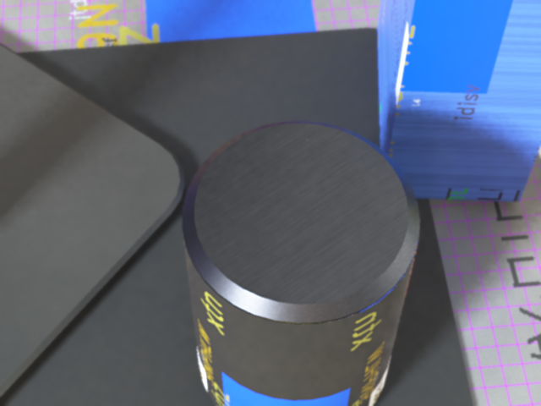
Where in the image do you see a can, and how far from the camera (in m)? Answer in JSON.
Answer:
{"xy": [297, 266], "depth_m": 0.312}

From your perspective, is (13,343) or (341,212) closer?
(341,212)

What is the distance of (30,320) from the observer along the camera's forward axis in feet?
1.353

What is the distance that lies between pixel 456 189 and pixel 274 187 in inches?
5.67

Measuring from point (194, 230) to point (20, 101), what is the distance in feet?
0.608

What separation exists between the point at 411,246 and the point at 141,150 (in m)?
0.174

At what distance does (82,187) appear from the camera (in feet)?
1.465

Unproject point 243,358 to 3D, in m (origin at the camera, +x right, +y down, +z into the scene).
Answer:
(-0.009, 0.050, 0.338)

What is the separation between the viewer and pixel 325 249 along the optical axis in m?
0.315

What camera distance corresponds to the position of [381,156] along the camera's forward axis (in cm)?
33.3

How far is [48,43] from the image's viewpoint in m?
0.507

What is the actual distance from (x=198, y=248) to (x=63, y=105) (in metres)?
0.179

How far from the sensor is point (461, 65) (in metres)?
0.380

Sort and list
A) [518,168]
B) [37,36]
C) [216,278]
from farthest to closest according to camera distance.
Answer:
[37,36] > [518,168] > [216,278]

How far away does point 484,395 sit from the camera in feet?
1.344

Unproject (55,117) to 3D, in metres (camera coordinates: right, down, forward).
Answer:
(-0.096, -0.038, 0.467)

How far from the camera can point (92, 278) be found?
42.3cm
